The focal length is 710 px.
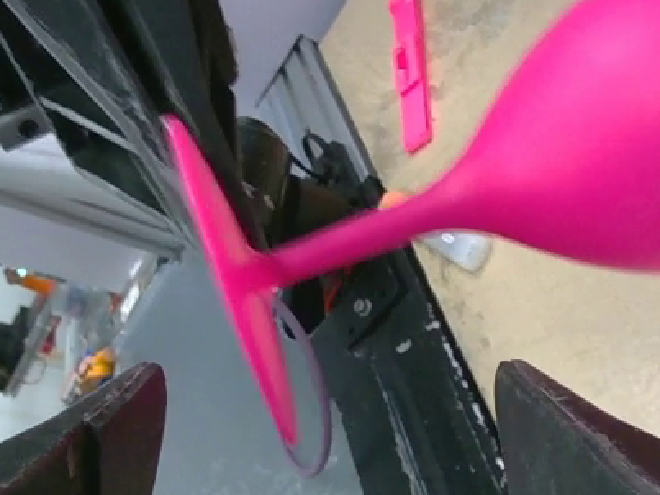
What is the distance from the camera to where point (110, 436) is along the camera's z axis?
10.9 cm

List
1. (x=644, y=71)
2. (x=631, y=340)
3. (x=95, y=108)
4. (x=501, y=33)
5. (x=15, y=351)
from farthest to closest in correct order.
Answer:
(x=15, y=351), (x=501, y=33), (x=631, y=340), (x=95, y=108), (x=644, y=71)

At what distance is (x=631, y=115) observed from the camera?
0.437 feet

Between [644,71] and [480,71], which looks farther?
[480,71]

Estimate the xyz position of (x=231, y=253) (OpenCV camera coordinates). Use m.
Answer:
(-0.023, 0.002, 0.166)

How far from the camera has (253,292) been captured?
0.168 metres

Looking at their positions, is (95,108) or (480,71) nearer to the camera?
(95,108)

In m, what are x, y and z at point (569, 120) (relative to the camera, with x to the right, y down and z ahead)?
(0.047, -0.025, 0.140)

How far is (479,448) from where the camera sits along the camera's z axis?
0.405 meters

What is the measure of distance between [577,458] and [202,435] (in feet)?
2.083

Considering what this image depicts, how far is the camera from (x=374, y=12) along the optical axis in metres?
0.679

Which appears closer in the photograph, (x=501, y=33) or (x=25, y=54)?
(x=25, y=54)

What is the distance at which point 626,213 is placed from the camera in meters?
0.141

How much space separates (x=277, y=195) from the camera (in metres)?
0.513

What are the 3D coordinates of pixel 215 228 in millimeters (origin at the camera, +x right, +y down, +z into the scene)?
(-26, -4, 165)

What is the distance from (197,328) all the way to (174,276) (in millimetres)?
127

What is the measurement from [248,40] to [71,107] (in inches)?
23.79

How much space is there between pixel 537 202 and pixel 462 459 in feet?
0.987

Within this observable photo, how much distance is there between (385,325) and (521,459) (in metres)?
0.388

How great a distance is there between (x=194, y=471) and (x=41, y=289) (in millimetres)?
1037

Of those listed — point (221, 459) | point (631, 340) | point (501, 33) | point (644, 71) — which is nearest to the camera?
point (644, 71)

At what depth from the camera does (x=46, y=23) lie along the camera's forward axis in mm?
168

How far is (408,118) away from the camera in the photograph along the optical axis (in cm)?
56.6
